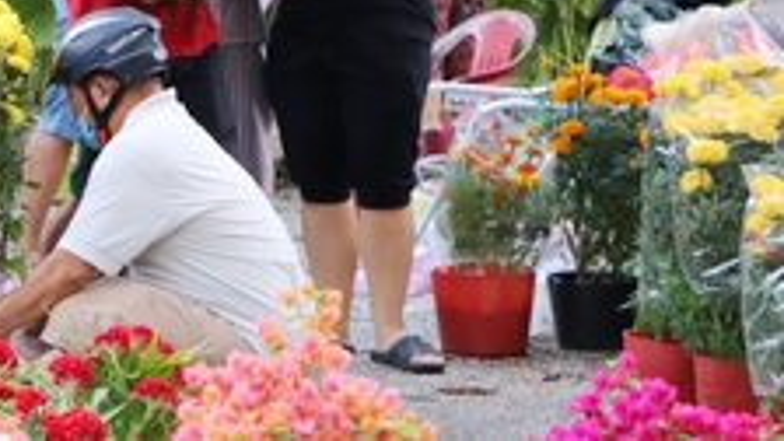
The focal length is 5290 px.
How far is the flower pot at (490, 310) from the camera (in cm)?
1502.8
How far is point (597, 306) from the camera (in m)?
14.960
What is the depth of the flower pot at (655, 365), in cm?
1263.0
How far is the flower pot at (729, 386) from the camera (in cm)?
1216.2
